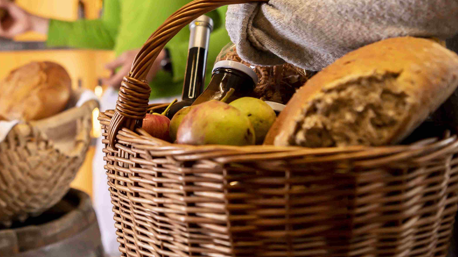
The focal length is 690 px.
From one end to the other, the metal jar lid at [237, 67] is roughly 2 inches.
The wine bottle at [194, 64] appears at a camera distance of 34 inches.
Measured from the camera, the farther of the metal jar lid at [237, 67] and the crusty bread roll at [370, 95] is the metal jar lid.
